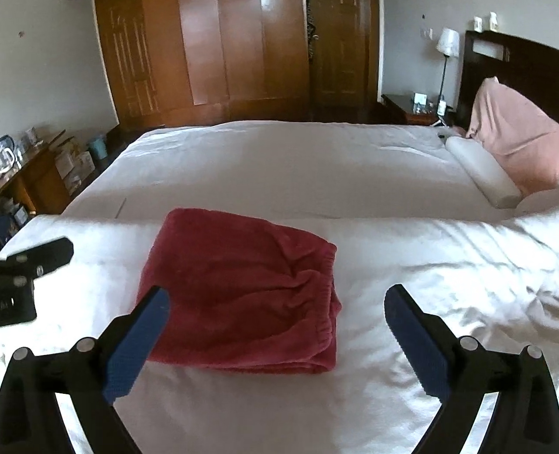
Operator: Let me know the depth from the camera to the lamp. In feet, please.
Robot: 4ft
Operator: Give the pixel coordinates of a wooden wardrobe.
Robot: (224, 22)
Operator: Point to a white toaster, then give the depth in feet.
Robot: I don't see any white toaster in this image.
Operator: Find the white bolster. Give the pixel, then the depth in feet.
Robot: (483, 173), 3ft
